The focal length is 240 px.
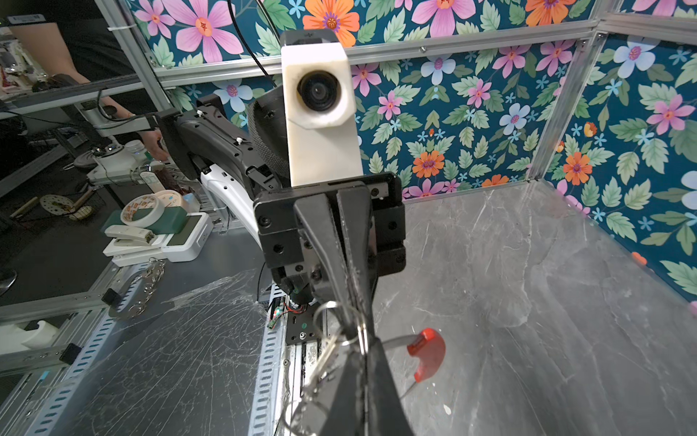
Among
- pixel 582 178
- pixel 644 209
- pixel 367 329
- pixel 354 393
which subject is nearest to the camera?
pixel 354 393

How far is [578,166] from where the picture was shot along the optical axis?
0.701 m

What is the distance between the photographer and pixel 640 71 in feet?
1.739

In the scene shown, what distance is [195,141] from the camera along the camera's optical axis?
0.330 m

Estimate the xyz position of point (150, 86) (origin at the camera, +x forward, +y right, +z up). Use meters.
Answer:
(0.516, -0.456, 0.244)

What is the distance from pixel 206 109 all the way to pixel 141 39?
29.5 cm

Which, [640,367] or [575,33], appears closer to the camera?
[640,367]

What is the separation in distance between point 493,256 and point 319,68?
0.607 meters

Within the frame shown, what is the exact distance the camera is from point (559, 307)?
1.619ft

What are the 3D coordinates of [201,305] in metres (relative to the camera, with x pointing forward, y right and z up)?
(0.553, -0.373, -0.202)

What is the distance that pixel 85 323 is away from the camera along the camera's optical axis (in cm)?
54.1

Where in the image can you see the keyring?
(313,391)

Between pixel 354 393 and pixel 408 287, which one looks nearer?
pixel 354 393

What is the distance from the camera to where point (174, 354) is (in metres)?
0.479

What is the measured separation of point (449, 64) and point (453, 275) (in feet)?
1.595

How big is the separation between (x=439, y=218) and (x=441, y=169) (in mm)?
179

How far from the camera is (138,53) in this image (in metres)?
0.483

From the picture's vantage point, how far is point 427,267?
0.588 m
